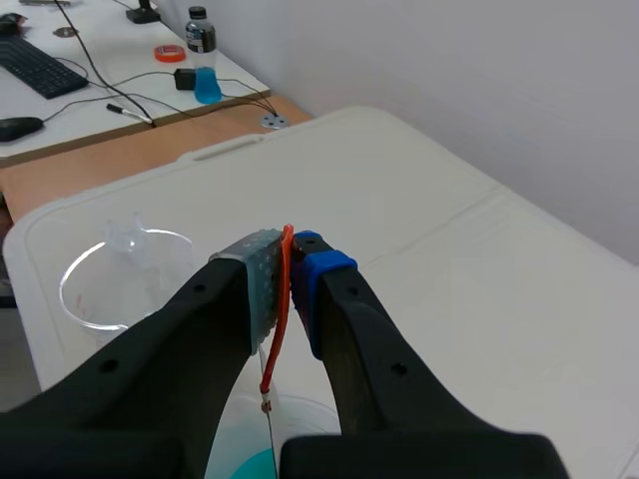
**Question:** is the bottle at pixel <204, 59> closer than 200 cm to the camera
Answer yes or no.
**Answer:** yes

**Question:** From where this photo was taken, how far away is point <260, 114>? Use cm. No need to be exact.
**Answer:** 102

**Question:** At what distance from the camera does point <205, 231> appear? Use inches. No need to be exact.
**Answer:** 17

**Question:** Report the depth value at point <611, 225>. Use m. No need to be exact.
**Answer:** 0.56

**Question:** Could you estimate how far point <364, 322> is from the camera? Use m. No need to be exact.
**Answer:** 0.08

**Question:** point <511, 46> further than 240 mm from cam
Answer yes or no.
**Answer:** yes

